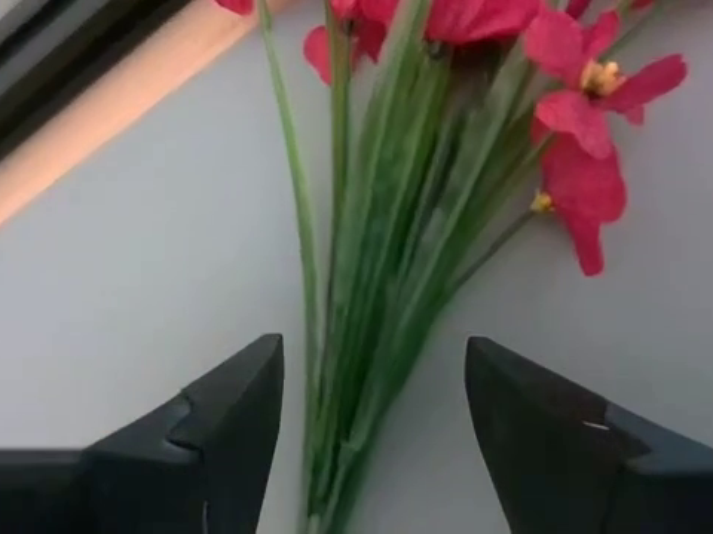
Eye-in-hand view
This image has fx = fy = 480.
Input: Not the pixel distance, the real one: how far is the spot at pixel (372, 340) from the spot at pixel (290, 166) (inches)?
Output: About 2 in, straight-line.
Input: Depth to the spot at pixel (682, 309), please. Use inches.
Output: It's roughly 5 in from the lens.
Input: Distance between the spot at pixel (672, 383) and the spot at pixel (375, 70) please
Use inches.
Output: I get 4 in.
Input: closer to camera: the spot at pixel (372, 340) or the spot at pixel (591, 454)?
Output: The spot at pixel (591, 454), I think.
